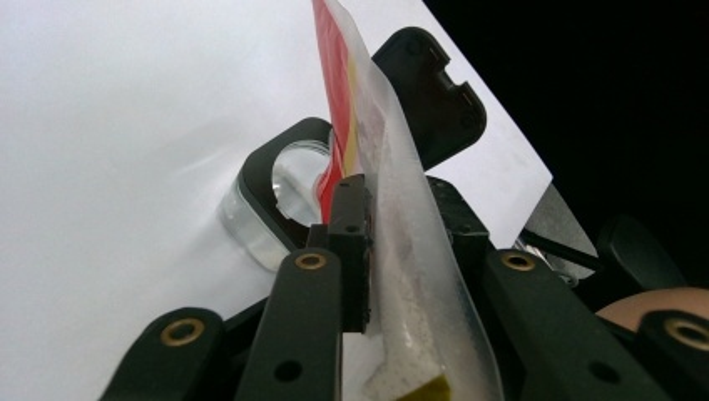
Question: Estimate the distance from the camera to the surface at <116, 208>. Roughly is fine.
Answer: Around 23 centimetres

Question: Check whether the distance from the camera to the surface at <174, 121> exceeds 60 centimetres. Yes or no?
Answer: No

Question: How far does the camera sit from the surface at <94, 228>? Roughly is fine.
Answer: Around 23 centimetres

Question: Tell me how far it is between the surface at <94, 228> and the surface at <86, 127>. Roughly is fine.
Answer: Around 7 centimetres

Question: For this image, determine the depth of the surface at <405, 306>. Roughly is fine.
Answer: Around 7 centimetres

